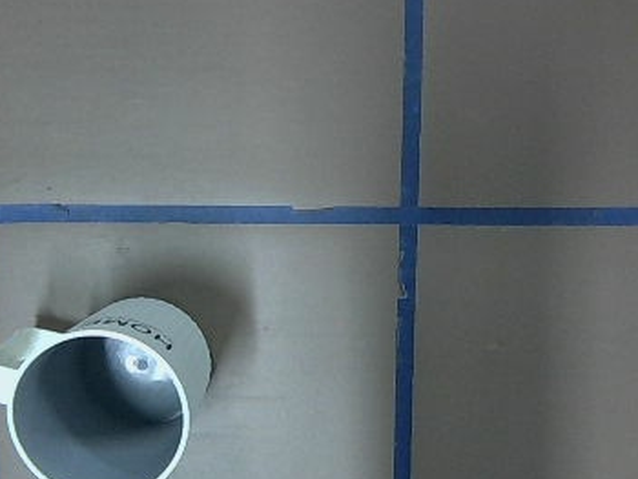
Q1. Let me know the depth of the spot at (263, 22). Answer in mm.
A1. 451 millimetres

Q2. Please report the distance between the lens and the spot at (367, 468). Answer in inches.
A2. 20 inches

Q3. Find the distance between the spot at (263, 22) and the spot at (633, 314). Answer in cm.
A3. 26 centimetres

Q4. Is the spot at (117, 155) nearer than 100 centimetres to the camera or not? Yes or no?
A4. Yes

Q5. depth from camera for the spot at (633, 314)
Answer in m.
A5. 0.48 metres

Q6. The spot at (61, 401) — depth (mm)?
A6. 442 millimetres

